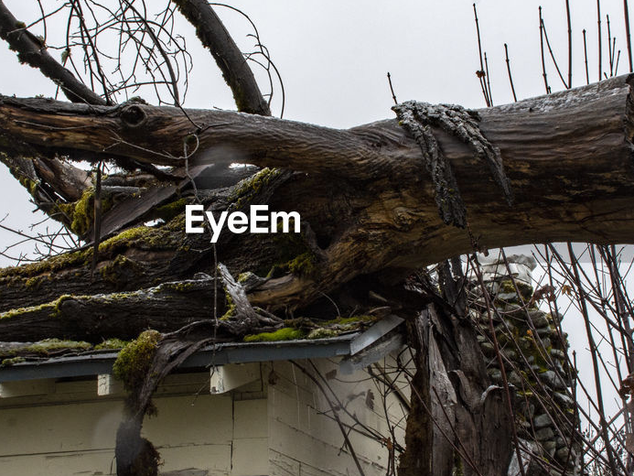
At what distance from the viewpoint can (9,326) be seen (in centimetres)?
521

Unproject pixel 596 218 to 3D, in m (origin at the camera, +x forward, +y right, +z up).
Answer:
(4.45, 1.42, 0.10)

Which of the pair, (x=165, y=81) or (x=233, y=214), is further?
(x=165, y=81)

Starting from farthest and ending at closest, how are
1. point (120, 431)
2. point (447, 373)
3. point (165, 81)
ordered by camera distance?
1. point (165, 81)
2. point (447, 373)
3. point (120, 431)

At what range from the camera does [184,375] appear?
5.07 m

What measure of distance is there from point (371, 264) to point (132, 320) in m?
1.40

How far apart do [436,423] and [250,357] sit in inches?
42.3

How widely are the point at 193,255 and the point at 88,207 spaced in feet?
4.75

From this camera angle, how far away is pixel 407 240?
192 inches

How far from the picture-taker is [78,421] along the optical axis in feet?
16.8

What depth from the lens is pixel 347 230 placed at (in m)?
4.92

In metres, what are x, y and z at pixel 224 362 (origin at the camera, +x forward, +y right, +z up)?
(4.52, -0.47, -0.63)

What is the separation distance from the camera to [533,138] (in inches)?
173

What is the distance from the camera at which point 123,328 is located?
5072 mm

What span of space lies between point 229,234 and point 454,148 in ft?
5.03

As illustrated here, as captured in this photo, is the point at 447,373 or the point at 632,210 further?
the point at 447,373

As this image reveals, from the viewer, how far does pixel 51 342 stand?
4.97 metres

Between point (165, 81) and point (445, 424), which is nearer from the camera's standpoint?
point (445, 424)

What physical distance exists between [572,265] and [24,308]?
3.24 m

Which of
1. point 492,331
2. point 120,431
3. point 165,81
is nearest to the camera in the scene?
point 492,331

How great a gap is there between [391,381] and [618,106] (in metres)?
3.73

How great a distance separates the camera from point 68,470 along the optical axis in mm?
5060

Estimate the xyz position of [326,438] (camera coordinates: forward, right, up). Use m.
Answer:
(5.82, 0.06, -1.32)
